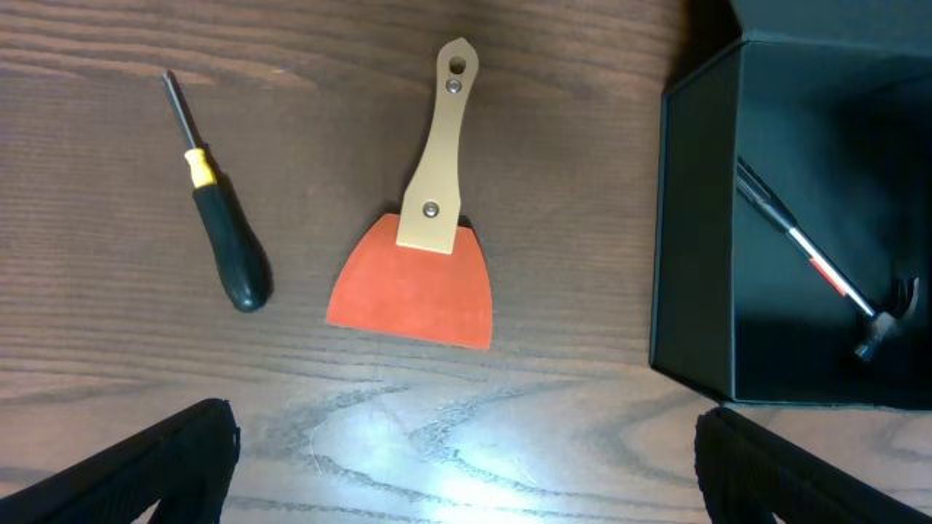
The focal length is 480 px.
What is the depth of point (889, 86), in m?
0.272
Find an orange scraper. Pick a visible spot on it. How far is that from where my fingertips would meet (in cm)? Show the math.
Where the fingertips would meet: pixel (465, 430), depth ~ 9.5 cm
Orange scraper: pixel (412, 290), depth ~ 27.9 cm
Forward = object depth - fingertip depth = 27.9 - 9.5 = 18.4 cm
Right of the fingertips ~ -3.3 cm
Down from the fingertips ~ -1.8 cm
Straight-line distance = sqrt(forward**2 + right**2 + down**2) = sqrt(18.4**2 + (-3.3)**2 + (-1.8)**2) = 18.8 cm
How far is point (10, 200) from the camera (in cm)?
27.2
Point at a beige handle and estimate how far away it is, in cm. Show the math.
Pixel: (431, 195)
Opposite edges: (423, 249), (460, 39)
Span in pixels = sqrt((460 - 423)**2 + (249 - 39)**2) = 213 px
Actual span ~ 12.7 cm
Depth = focal length * actual span / span in pixels = 480 * 12.7 / 213 = 28.6 cm
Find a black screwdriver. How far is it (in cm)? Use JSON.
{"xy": [238, 255], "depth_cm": 26.6}
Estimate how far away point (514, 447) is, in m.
0.298
